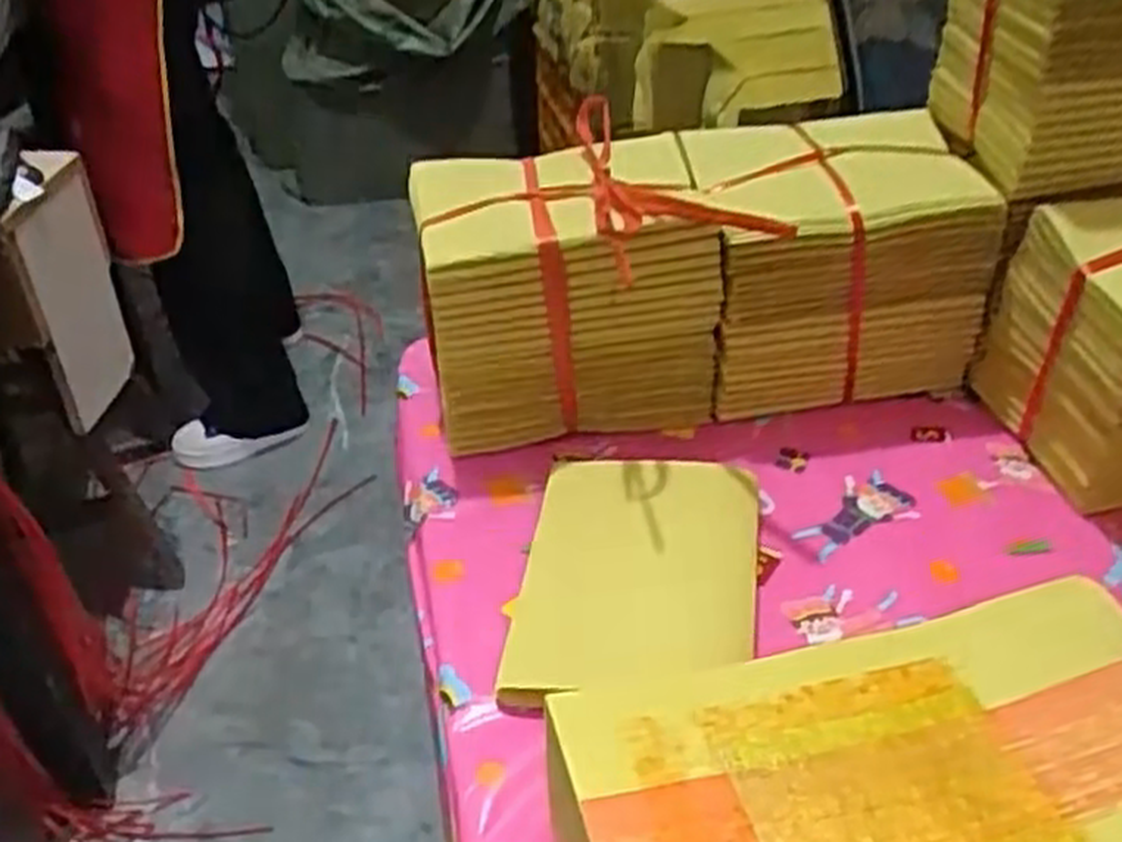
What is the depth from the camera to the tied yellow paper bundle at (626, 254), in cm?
64.2
